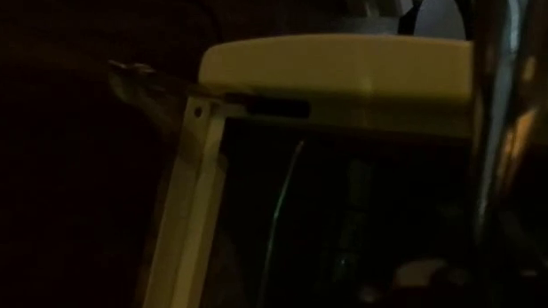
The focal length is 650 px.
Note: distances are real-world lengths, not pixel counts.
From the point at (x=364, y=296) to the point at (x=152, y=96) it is 16.8 cm.
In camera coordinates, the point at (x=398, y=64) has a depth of 22.6 cm.
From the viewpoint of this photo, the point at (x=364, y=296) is 11.6 cm away.
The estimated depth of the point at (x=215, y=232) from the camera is 29.3 cm.
